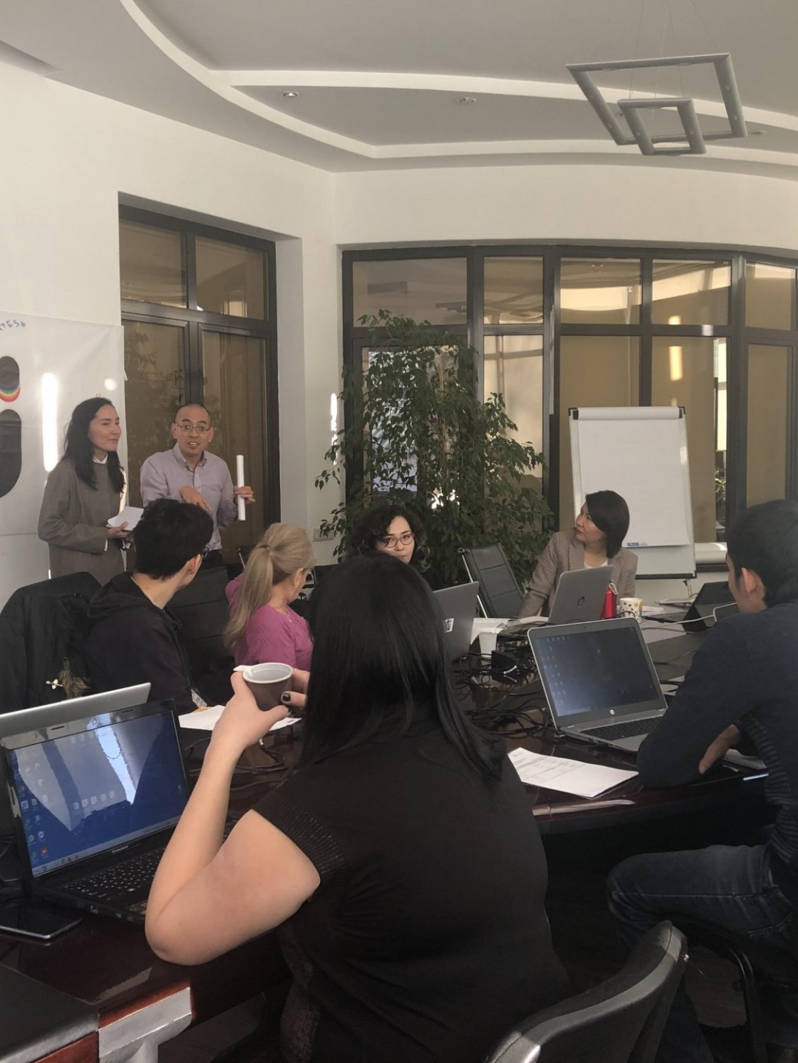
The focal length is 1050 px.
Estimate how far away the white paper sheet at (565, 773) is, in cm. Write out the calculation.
Edges: (508, 753), (631, 778)
Real span ≈ 28.1 cm
Apparent span = √((631 − 508)² + (778 − 753)²) = 126 px
Depth = focal length × real span ÷ apparent span = 1050 × 28.1 ÷ 126 = 234.2 cm
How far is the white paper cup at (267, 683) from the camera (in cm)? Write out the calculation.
Edges: (242, 673), (292, 673)
Real span ≈ 7.7 cm
Apparent span = 292 − 242 = 50 px
Depth = focal length × real span ÷ apparent span = 1050 × 7.7 ÷ 50 = 161.7 cm
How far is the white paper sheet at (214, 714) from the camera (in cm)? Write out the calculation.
Edges: (178, 723), (296, 718)
Real span ≈ 30.2 cm
Apparent span = √((296 − 178)² + (723 − 718)²) = 118 px
Depth = focal length × real span ÷ apparent span = 1050 × 30.2 ÷ 118 = 268.7 cm
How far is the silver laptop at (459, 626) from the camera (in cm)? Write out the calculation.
Edges: (442, 588), (458, 659)
Real span ≈ 24.1 cm
Apparent span = √((458 − 442)² + (659 − 588)²) = 73 px
Depth = focal length × real span ÷ apparent span = 1050 × 24.1 ÷ 73 = 346.6 cm
